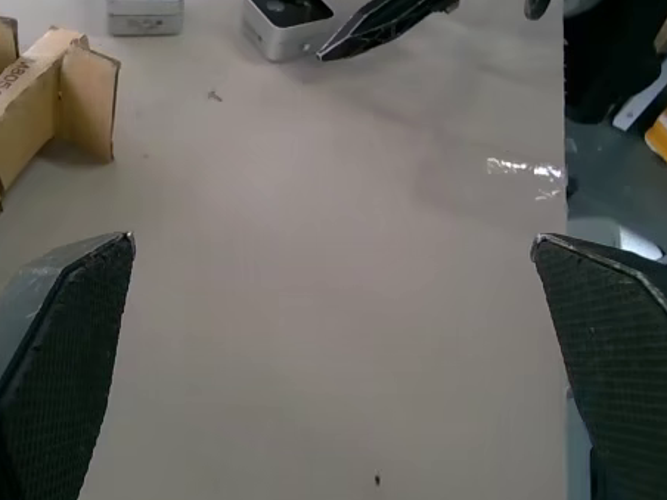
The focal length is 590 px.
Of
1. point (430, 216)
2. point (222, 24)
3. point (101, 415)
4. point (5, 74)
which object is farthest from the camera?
point (222, 24)

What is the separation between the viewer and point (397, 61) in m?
0.324

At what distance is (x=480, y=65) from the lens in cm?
33.6

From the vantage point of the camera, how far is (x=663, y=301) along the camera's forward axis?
2.90 inches

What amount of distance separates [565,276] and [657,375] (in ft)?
0.082

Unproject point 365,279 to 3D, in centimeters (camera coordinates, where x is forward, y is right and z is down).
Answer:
(23.3, 1.2, 1.1)

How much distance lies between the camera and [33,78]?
20.4 centimetres

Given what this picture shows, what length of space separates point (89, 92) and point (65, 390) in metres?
0.179

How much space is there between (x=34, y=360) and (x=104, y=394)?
2.4 cm

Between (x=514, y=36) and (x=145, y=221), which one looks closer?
(x=145, y=221)

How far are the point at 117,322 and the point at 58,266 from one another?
18 millimetres

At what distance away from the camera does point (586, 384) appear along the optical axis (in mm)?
91

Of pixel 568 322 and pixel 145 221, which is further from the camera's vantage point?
pixel 145 221

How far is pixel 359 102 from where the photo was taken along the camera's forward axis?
0.975 ft

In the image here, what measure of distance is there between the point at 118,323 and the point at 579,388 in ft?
0.237

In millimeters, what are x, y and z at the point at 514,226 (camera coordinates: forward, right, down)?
(269, 81, -11)

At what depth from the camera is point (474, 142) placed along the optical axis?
0.297m

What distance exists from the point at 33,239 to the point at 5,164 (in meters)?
0.030

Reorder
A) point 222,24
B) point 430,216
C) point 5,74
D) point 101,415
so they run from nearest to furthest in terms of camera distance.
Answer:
point 101,415 < point 5,74 < point 430,216 < point 222,24

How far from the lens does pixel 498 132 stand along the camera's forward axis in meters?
0.306

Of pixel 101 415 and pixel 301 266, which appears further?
pixel 301 266

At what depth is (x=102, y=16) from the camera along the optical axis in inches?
11.51

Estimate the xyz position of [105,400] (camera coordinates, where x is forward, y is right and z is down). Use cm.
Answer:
(8.6, -3.4, 2.3)
